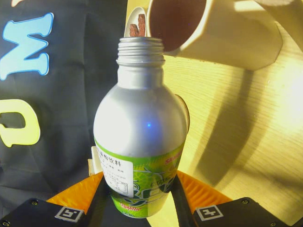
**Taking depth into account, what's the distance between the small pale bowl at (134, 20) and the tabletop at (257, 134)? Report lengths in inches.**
About 18 in, straight-line.

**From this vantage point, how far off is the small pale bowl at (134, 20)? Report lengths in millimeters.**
It's about 380 mm away.

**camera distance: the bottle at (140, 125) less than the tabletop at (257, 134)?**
Yes.

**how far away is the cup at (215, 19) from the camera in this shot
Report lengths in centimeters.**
It's about 6 cm away.

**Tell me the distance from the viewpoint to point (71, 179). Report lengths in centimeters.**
Roughly 71 cm from the viewpoint.

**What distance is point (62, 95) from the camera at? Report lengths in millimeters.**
That's 577 mm.

